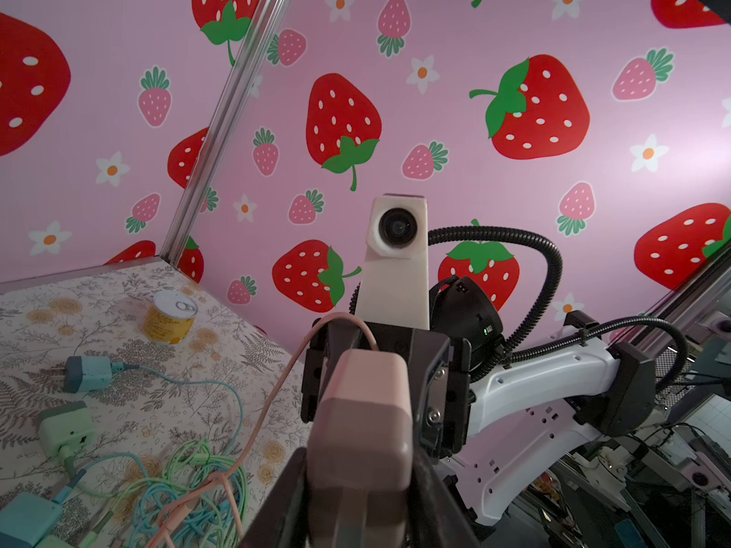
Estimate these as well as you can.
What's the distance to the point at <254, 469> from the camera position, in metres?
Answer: about 0.452 meters
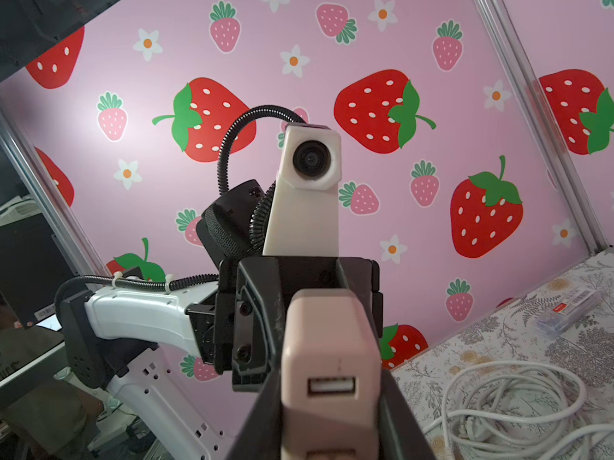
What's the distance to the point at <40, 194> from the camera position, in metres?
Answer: about 0.733 meters
